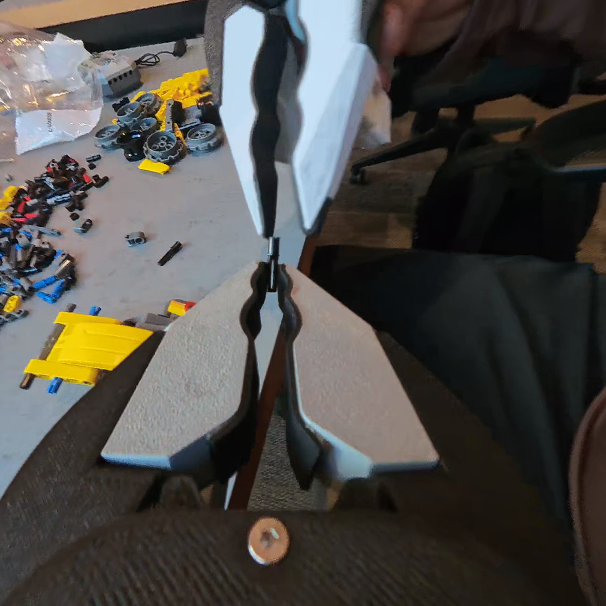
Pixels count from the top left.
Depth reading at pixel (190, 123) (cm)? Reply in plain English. 35.4 centimetres or so.
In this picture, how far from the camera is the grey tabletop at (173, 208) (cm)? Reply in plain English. Looks like 29.6 centimetres.
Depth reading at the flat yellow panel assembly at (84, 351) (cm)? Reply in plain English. It's roughly 17.7 centimetres from the lens.
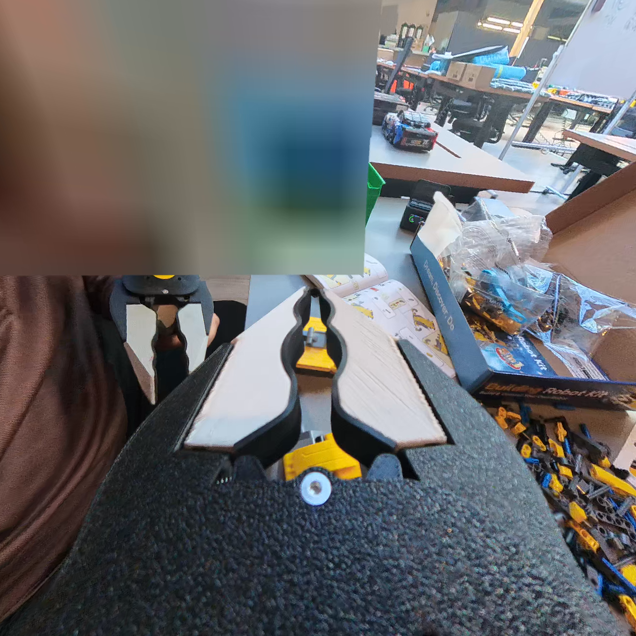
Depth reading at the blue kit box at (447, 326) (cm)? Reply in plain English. 36.9 centimetres or so.
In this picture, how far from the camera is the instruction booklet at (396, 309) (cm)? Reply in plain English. Looks like 40.0 centimetres.
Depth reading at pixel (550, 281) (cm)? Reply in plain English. It's roughly 42.1 centimetres from the lens.
